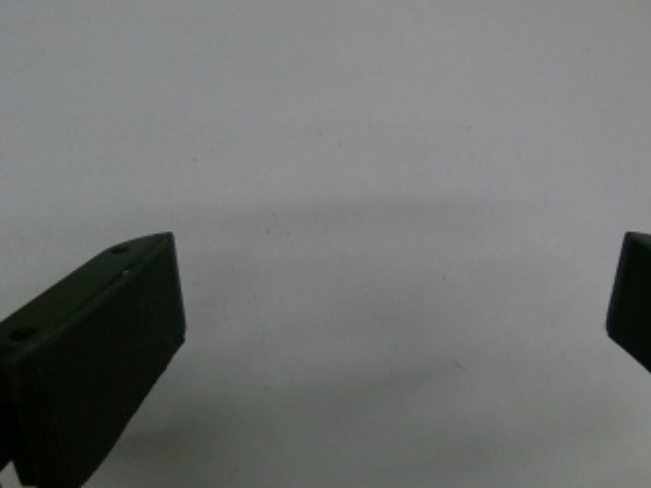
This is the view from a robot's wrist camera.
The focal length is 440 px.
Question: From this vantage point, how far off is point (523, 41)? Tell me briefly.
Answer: Looking through the camera, point (523, 41) is about 0.19 meters away.

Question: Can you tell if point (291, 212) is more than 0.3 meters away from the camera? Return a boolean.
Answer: false

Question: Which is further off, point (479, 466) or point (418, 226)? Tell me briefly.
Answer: Of point (479, 466) and point (418, 226), the one with the larger depth is point (418, 226).

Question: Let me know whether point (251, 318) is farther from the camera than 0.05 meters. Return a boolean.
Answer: true

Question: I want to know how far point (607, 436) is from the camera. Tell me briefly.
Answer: In camera coordinates, point (607, 436) has a depth of 0.12 meters.

